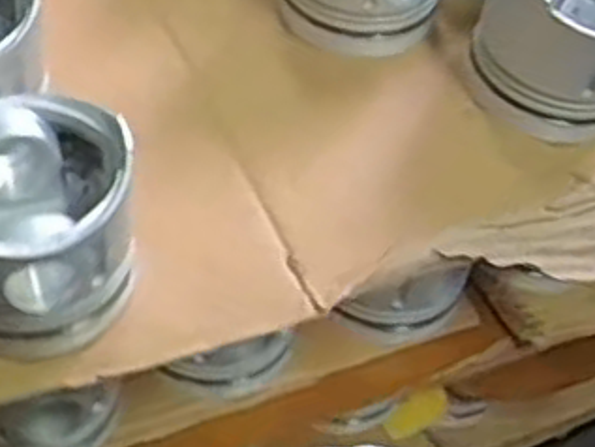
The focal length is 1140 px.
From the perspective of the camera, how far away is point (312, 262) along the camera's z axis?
613mm

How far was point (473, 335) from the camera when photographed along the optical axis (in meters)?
0.725

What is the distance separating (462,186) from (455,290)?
0.231 ft

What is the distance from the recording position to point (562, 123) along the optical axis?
687mm

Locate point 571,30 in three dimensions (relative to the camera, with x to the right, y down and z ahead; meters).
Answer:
(0.151, -0.106, 0.634)

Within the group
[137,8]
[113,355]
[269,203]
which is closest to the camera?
[113,355]

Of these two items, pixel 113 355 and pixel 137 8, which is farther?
pixel 137 8

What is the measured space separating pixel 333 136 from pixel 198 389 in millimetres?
167

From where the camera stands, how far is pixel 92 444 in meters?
0.635

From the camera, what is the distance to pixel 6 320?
1.756ft

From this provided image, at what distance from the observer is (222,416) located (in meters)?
0.671

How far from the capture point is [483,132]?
2.275 ft

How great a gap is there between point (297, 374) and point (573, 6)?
290mm

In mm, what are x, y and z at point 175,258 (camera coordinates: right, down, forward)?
(-65, 18, 603)

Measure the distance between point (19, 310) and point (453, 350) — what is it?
300mm

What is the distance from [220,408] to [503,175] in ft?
0.701

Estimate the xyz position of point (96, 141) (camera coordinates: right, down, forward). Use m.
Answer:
(-0.100, -0.041, 0.563)

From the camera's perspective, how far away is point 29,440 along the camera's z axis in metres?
0.599

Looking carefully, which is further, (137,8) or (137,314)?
(137,8)

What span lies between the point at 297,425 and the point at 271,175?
158 mm

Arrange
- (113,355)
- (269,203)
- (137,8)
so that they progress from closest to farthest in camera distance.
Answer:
(113,355)
(269,203)
(137,8)

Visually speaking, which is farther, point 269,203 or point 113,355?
point 269,203

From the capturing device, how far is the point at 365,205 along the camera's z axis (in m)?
0.639
